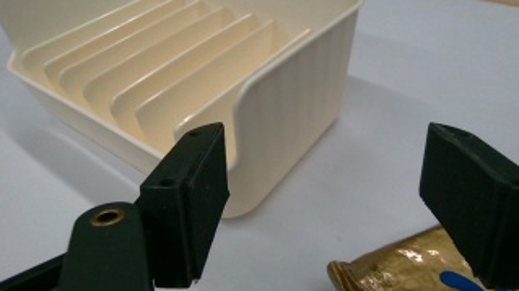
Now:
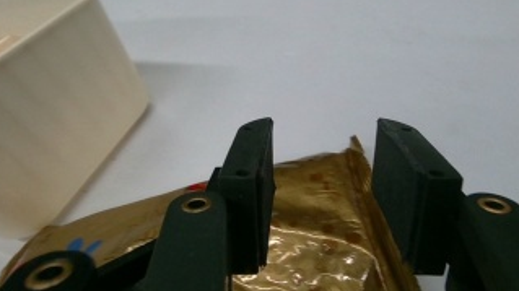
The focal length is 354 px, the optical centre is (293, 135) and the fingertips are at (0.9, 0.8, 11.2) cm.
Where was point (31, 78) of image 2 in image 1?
[303, 72]
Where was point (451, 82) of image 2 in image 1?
out of view
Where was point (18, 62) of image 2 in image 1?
[304, 55]
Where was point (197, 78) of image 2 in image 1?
[383, 102]
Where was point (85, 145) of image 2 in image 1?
[297, 141]
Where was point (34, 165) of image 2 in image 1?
[270, 150]
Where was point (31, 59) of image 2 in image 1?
[311, 54]
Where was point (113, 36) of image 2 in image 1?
[350, 46]
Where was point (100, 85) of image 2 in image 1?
[327, 89]
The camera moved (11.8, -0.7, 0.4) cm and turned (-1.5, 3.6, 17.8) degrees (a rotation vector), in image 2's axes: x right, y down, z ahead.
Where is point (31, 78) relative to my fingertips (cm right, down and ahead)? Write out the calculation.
In image 1: (303, 72)
Lens distortion: small
Without the rotation = (303, 72) rotated by (1.5, -3.6, -17.8) degrees = (260, 66)
Shift in x = 260 - 31 = 229 px
Pixels from centre = 260 - 293 = -33 px
Depth = (focal length * move right - pixels from centre * move ahead) / shift = (354 * 11.8 - (-33) * 0.4) / 229 = (4177.2 - (-13.2)) / 229 = 4190.4 / 229 = 18.3 cm
Right of the camera ≈ -13.7 cm
Down from the camera ≈ -3.0 cm
Offset = (right, down, depth) - fingertips = (-13.7, -3.0, 18.3) - (0.9, 0.8, 11.2) = (-14.6, -3.8, 7.1) cm
Is that point where the fingertips would close? no
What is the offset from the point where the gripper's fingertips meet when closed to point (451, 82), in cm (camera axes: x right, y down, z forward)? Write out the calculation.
In image 1: out of view, so can't triangulate
Depth ≈ 21.8 cm
Right of the camera = (x - centre x) * depth / focal length = (451 - 293) * 21.8 / 354 = 9.7 cm
Down from the camera = (y - centre y) * depth / focal length = (82 - 135) * 21.8 / 354 = -3.3 cm
Offset = (right, down, depth) - fingertips = (9.7, -3.3, 21.8) - (0.9, 0.8, 11.2) = (8.8, -4.1, 10.6) cm
Is that point where the fingertips would close? no
